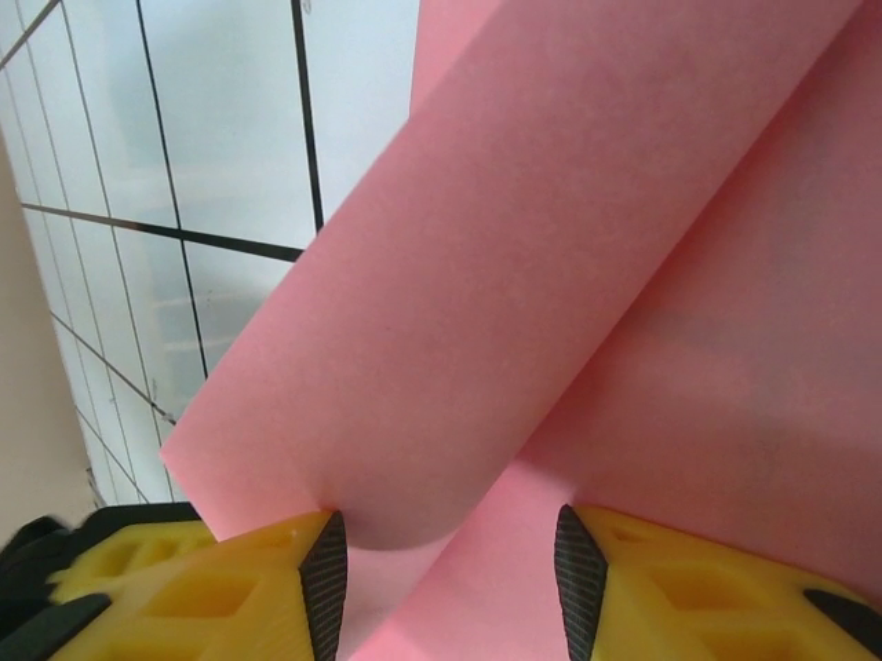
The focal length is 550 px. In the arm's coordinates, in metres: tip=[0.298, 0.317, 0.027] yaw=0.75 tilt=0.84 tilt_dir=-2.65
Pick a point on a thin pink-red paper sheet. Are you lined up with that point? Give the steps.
Thin pink-red paper sheet: at (580, 157)
Where the gripper would land if lowered straight down: (456, 534)
Gap right in the picture: about 0.021 m
Gap up in the picture: about 0.061 m
Picture right, in the arm's axes = (cos(yaw), sin(yaw)) = (cos(0.75), sin(0.75)) = (0.732, 0.682)
Picture up, in the arm's axes = (-sin(yaw), cos(yaw)) = (-0.682, 0.732)
Move = gap right * picture right + gap up * picture up = 0.021 * (0.732, 0.682) + 0.061 * (-0.682, 0.732) = (-0.026, 0.059) m
New position = tip + move = (0.298, 0.317) + (-0.026, 0.059) = (0.272, 0.376) m
Distance to move = sqrt((-0.026)^2 + 0.059^2) = 0.064 m
Lined up (within 0.02 m)? 0.064 >= 0.02, so no
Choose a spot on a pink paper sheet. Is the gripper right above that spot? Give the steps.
Pink paper sheet: at (421, 340)
Where the gripper would land if lowered straight down: (456, 534)
Gap right in the picture: about 0.000 m
Gap up in the picture: about 0.037 m
Picture right, in the arm's axes = (cos(yaw), sin(yaw)) = (cos(0.75), sin(0.75)) = (0.732, 0.682)
Picture up, in the arm's axes = (-sin(yaw), cos(yaw)) = (-0.682, 0.732)
Move = gap right * picture right + gap up * picture up = 0.000 * (0.732, 0.682) + 0.037 * (-0.682, 0.732) = (-0.025, 0.027) m
New position = tip + move = (0.298, 0.317) + (-0.025, 0.027) = (0.273, 0.344) m
Distance to move = sqrt((-0.025)^2 + 0.027^2) = 0.037 m
Lined up (within 0.02 m)? 0.037 >= 0.02, so no
